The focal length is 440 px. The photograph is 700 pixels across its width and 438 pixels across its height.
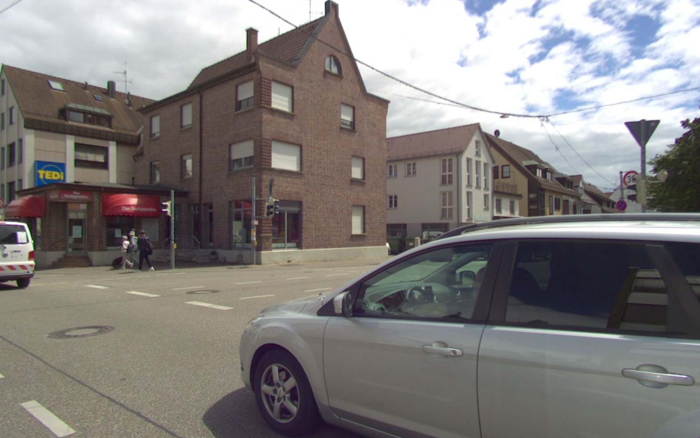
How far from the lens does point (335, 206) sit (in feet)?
83.7

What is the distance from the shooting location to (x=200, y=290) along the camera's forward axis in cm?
1177

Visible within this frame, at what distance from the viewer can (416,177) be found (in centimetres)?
3756

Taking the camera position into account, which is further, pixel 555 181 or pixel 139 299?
pixel 555 181

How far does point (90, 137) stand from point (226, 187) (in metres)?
20.1

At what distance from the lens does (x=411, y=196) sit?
37.9 metres

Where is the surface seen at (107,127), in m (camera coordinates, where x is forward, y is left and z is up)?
(38.08, 21.13, 7.79)

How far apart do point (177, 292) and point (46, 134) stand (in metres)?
30.2

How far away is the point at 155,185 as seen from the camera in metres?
28.0

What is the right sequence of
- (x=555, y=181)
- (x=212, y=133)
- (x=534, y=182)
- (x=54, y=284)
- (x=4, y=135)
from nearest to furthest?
(x=54, y=284) < (x=212, y=133) < (x=4, y=135) < (x=534, y=182) < (x=555, y=181)

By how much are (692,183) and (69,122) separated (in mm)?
50755

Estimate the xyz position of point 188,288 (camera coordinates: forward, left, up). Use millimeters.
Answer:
(12636, 4656, -1932)

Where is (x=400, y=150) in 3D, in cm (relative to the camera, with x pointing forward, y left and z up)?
(3971, -452, 593)

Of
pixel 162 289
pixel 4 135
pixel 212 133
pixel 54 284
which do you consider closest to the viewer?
pixel 162 289

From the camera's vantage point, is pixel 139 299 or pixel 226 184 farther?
pixel 226 184

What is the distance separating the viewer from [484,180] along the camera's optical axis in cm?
3875

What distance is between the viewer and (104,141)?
121ft

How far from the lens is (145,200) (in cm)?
2312

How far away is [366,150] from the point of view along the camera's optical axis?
27.9 m

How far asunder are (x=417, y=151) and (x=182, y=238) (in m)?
21.2

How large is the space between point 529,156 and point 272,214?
159ft

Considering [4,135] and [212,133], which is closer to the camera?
[212,133]

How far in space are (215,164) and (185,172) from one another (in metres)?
3.71
